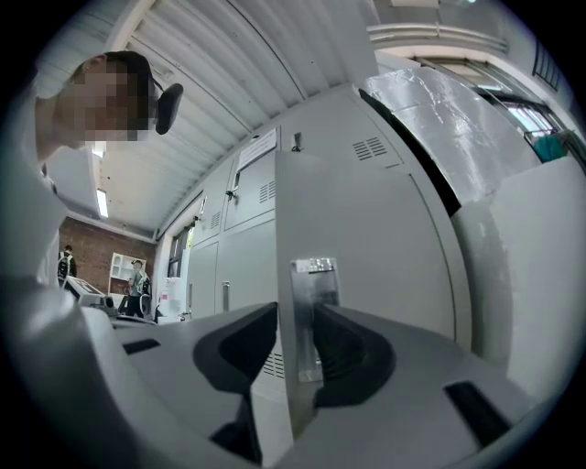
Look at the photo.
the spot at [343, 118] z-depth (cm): 33.3
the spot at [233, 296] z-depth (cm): 35.1
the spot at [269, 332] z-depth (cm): 9.2
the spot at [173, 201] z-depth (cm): 225.0
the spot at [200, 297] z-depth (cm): 44.4
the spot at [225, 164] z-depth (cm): 66.2
